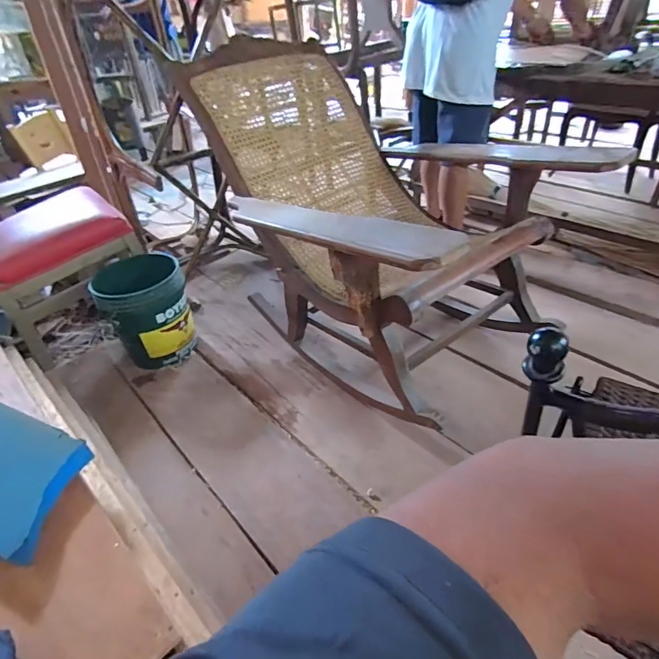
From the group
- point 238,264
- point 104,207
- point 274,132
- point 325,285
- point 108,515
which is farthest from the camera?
point 238,264

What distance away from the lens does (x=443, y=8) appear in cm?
145.6

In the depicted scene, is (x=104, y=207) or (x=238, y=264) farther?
(x=238, y=264)

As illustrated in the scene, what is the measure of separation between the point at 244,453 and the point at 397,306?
63.9cm

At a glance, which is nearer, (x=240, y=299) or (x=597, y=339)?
(x=597, y=339)

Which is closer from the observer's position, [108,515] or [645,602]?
[645,602]

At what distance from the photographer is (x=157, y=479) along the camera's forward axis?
1217mm

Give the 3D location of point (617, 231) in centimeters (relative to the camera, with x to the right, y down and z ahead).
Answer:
(128.9, -43.4, 194.0)

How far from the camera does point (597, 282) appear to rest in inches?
74.08

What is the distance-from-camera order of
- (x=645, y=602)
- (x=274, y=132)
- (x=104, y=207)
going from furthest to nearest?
(x=104, y=207) > (x=274, y=132) > (x=645, y=602)

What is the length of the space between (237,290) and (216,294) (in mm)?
91

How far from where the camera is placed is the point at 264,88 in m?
1.515

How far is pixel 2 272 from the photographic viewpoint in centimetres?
151.2

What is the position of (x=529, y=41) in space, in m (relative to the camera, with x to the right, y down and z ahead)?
(0.915, -1.311, 2.006)

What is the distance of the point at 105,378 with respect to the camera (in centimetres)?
163.2

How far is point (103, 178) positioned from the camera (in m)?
2.236

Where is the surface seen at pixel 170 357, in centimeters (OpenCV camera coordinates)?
(-56.7, 10.0, 158.7)

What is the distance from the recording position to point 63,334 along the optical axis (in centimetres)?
195.7

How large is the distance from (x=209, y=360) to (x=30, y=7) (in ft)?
5.542

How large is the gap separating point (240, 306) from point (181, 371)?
1.445ft

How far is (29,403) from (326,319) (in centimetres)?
85.6

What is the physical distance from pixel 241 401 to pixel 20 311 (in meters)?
0.903

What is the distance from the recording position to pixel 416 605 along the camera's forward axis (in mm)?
121
